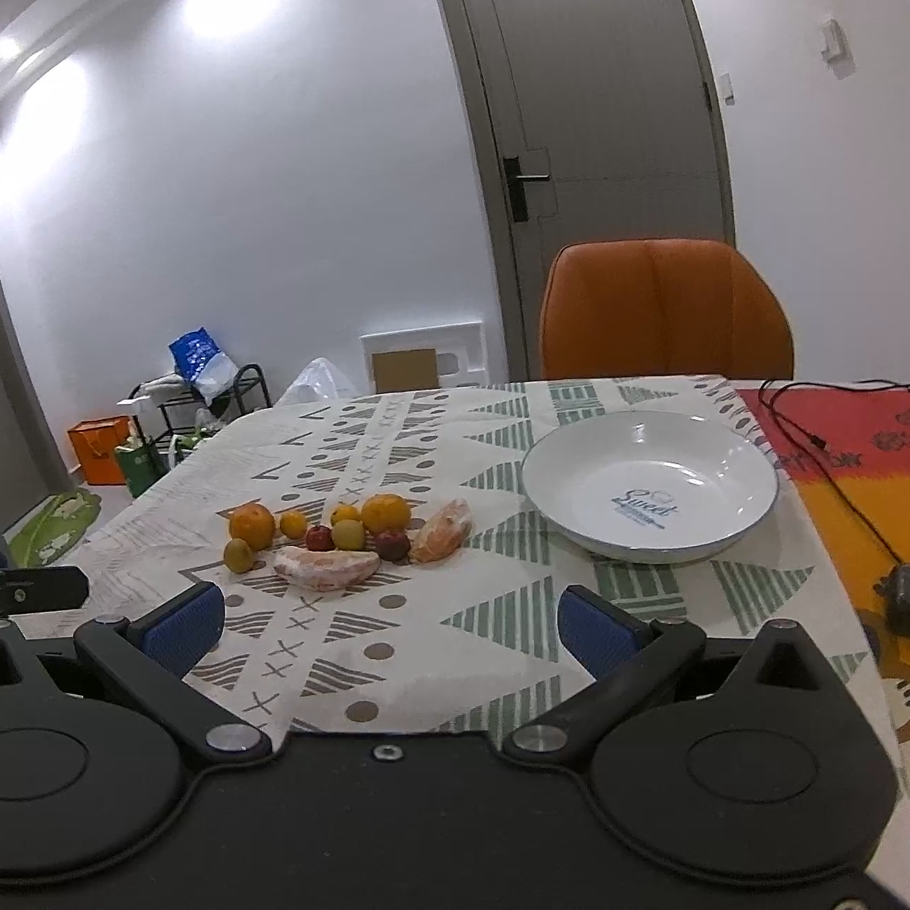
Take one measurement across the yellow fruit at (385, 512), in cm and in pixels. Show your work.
Actual size ~ 3.8 cm
Edges: (361, 516), (410, 509)
Size in pixels = sqrt((410 - 361)**2 + (516 - 509)**2) = 49 px
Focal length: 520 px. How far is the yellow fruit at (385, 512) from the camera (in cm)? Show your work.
Depth = focal length * actual size / size in pixels = 520 * 3.8 / 49 = 40.3 cm
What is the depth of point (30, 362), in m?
2.325
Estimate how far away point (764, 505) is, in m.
0.291
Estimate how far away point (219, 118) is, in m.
1.648
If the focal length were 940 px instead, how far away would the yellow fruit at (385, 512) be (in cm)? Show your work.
Depth = focal length * actual size / size in pixels = 940 * 3.8 / 49 = 72.9 cm
